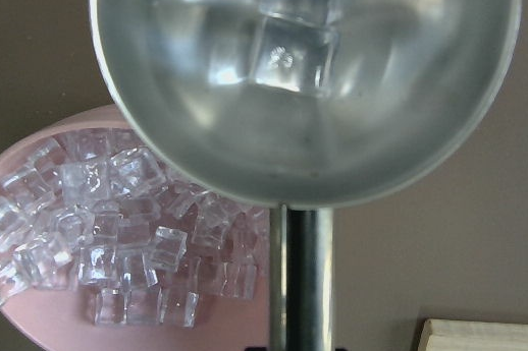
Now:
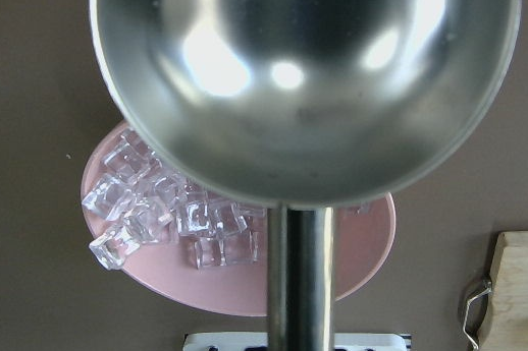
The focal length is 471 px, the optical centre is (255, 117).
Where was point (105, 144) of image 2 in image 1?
[4, 160]
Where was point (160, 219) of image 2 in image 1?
[56, 258]
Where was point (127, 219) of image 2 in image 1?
[19, 253]
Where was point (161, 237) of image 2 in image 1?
[58, 282]
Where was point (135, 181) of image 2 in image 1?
[34, 210]
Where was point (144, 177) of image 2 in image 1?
[46, 208]
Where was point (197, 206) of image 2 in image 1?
[104, 251]
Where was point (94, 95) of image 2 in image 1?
[14, 116]
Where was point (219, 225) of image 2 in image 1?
[126, 276]
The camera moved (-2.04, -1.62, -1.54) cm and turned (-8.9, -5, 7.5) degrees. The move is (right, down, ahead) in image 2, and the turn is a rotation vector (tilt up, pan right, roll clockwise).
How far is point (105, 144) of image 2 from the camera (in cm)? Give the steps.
Same point in image 1: (4, 160)
Lens distortion: small
Without the rotation = (4, 160) rotated by (8.9, 5, -7.5) degrees = (59, 115)
Parallax in x = 59 - 105 = -46 px
Pixels from centre = 59 - 255 = -196 px
Depth = (focal length * move right - pixels from centre * move ahead) / parallax = (471 * (-2.04) - (-196) * (-1.54)) / (-46) = (-960.84 - 301.84) / (-46) = -1262.68 / (-46) = 27.4 cm
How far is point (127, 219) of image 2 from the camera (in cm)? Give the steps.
Same point in image 1: (19, 253)
Lens distortion: small
Without the rotation = (19, 253) rotated by (8.9, 5, -7.5) degrees = (89, 198)
Parallax in x = 89 - 127 = -38 px
Pixels from centre = 89 - 255 = -166 px
Depth = (focal length * move right - pixels from centre * move ahead) / parallax = (471 * (-2.04) - (-166) * (-1.54)) / (-38) = (-960.84 - 255.64) / (-38) = -1216.48 / (-38) = 32.0 cm
